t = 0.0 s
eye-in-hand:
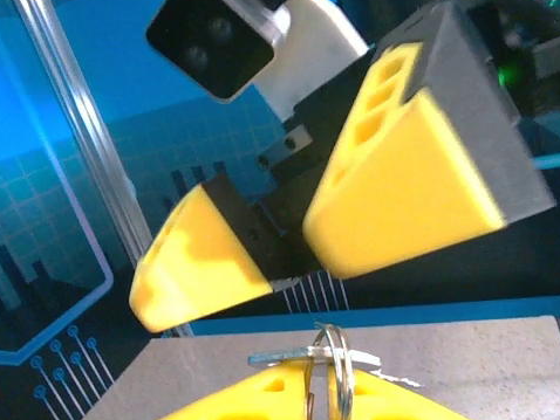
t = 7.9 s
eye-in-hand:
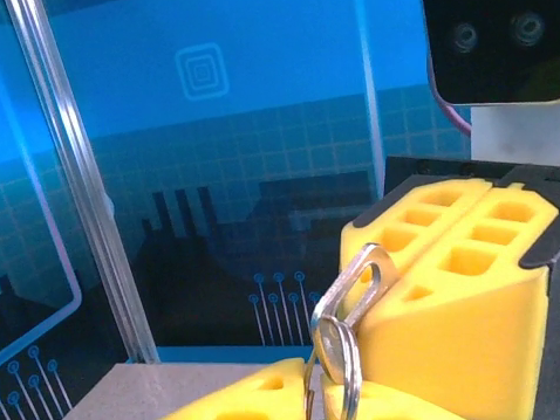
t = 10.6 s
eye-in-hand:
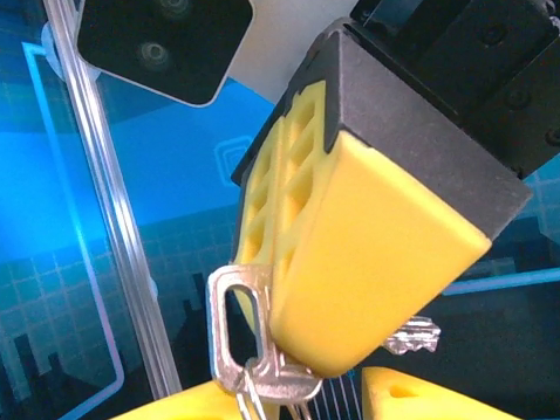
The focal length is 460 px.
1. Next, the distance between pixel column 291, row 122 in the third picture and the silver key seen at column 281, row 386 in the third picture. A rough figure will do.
6 centimeters
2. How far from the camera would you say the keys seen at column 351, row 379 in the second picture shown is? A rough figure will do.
8 centimeters
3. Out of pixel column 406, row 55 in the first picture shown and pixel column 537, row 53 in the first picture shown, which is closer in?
pixel column 406, row 55 in the first picture shown
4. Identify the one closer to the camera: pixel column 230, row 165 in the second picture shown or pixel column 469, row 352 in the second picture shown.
pixel column 469, row 352 in the second picture shown
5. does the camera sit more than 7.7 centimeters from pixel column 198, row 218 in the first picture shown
yes
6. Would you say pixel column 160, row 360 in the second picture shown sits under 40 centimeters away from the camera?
no
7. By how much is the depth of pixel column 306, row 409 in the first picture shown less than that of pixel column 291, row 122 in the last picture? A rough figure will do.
4 centimeters
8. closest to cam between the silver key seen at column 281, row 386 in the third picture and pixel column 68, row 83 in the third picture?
the silver key seen at column 281, row 386 in the third picture
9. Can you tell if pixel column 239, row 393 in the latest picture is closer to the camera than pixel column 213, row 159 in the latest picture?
yes
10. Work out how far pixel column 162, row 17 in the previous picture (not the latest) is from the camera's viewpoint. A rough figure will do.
68 centimeters
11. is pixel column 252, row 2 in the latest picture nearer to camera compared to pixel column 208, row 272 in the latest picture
yes
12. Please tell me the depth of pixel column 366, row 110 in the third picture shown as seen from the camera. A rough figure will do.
9 centimeters
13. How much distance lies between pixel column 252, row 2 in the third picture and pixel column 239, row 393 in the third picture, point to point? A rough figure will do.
10 centimeters
